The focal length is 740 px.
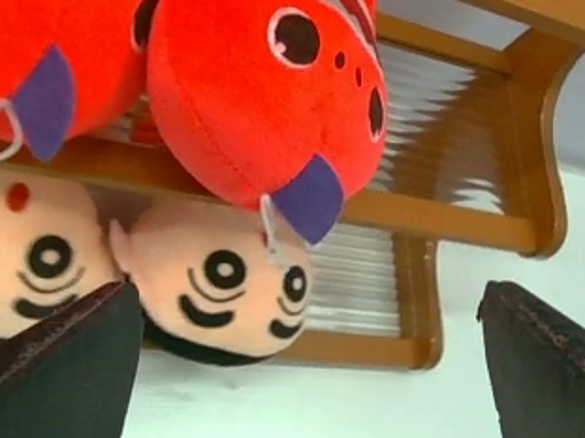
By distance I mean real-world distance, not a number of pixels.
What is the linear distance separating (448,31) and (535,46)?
6.8 centimetres

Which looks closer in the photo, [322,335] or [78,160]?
[78,160]

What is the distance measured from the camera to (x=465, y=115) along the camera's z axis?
1.551ft

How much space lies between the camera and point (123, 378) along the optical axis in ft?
0.46

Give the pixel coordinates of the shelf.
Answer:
[542,155]

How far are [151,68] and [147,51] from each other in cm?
1.0

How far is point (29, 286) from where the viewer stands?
35.5 cm

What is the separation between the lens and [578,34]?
31.2 centimetres

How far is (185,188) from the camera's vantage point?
0.35 metres

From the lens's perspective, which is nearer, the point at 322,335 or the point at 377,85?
the point at 377,85

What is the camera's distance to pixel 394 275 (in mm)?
570

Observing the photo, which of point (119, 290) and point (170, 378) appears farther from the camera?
point (170, 378)

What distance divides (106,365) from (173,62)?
0.17 m

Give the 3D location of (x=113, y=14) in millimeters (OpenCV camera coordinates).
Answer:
(-64, -74, 269)

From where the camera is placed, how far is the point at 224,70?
10.54 inches

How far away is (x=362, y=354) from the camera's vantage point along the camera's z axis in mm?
514

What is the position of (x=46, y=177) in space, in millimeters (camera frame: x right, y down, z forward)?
(-119, -20, 364)

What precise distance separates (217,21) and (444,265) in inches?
15.18
